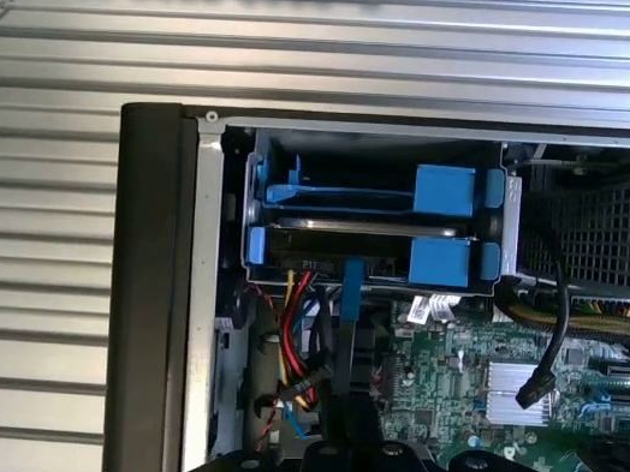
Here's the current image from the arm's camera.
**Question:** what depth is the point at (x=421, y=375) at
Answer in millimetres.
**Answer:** 352 mm

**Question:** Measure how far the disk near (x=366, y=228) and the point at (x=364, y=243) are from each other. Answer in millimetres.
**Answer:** 7 mm

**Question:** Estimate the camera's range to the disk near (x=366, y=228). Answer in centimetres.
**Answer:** 22.1 cm

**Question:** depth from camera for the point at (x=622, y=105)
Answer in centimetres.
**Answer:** 37.3 cm

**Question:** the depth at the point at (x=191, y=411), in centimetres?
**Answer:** 20.4 cm

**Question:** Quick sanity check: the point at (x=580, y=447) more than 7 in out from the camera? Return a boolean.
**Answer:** true

